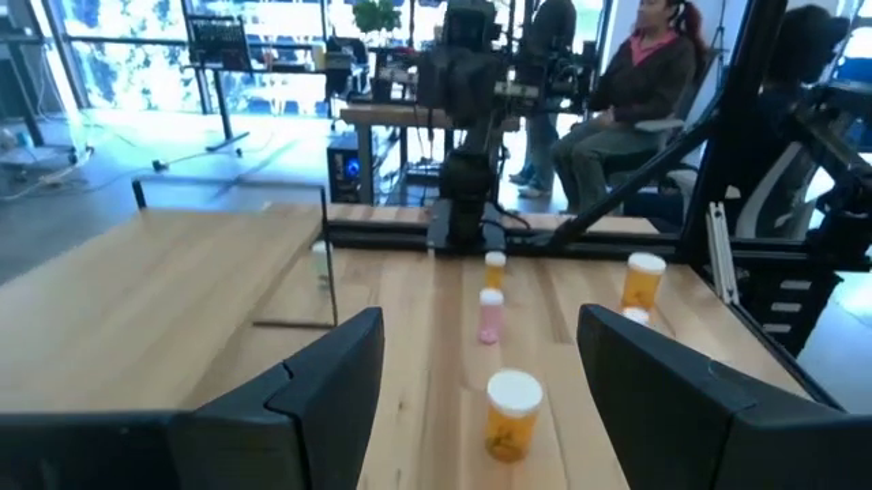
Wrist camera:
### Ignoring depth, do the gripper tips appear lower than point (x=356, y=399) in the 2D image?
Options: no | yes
no

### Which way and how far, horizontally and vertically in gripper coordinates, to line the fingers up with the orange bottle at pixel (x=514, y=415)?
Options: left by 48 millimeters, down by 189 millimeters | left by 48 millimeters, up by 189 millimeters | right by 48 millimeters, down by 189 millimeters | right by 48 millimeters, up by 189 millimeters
right by 48 millimeters, down by 189 millimeters

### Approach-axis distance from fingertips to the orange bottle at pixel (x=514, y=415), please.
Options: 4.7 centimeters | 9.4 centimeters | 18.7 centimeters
18.7 centimeters

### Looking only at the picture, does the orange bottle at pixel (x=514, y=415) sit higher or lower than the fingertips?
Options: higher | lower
lower

